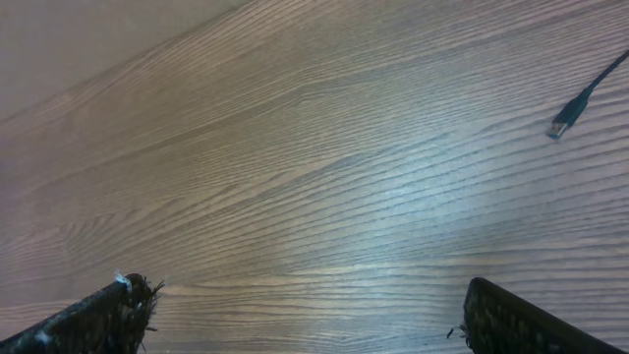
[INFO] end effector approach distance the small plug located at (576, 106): 0.215 m
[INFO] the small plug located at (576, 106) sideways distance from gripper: Right by 0.237 m
